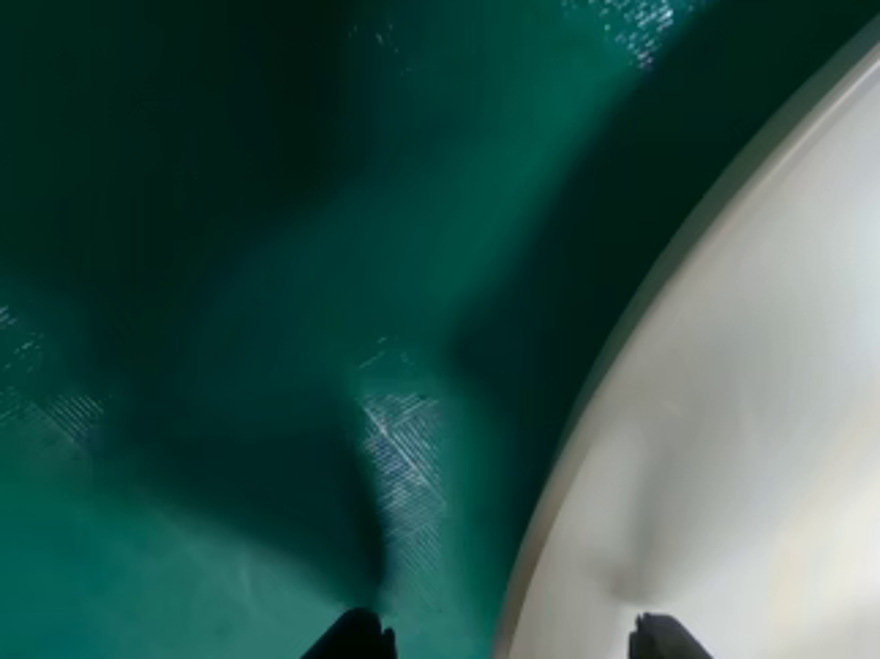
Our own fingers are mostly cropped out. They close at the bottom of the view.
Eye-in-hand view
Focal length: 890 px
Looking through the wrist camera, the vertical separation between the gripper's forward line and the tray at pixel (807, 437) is 23 mm up.
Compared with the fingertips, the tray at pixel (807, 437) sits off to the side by 32 mm right.
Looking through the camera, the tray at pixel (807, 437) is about 92 mm away.
